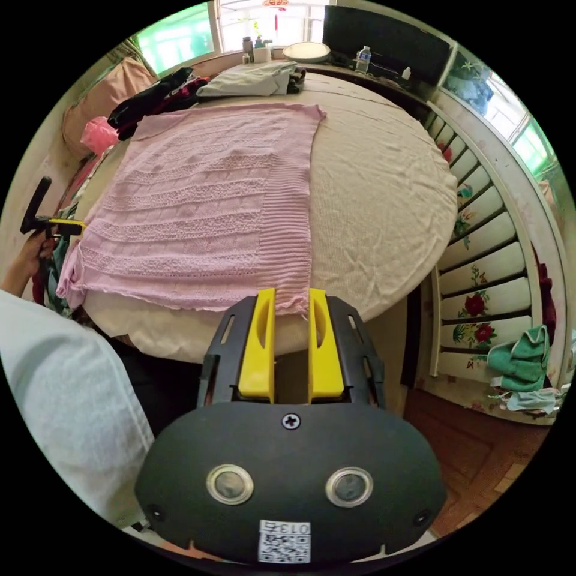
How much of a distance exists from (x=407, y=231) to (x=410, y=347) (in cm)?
98.0

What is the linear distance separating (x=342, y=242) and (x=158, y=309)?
9.73 inches

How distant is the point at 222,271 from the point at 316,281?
107mm

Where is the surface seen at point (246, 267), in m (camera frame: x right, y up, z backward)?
(-0.047, 0.028, -0.182)

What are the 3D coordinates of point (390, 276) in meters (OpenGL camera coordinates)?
(0.126, 0.019, -0.186)

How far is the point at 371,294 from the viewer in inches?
7.14

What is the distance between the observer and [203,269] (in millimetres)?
182

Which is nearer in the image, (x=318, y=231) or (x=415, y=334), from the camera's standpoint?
(x=318, y=231)

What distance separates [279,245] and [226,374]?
154 millimetres

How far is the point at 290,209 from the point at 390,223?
142 mm

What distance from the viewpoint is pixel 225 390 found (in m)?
0.057

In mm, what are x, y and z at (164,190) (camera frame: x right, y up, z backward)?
(-207, 169, -202)

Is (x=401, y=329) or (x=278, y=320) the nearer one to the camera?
(x=278, y=320)

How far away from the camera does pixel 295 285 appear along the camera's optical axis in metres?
0.177

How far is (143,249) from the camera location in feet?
0.613

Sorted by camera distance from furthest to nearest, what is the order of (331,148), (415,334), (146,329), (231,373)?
1. (415,334)
2. (331,148)
3. (146,329)
4. (231,373)

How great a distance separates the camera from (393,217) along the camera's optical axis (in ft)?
0.662

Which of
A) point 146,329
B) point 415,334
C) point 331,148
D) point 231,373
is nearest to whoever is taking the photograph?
point 231,373

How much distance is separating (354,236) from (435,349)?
2.760 ft

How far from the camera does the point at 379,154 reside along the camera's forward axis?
23.1cm

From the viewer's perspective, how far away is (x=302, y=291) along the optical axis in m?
0.176

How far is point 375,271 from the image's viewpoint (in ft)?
0.611

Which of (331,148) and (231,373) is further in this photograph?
(331,148)
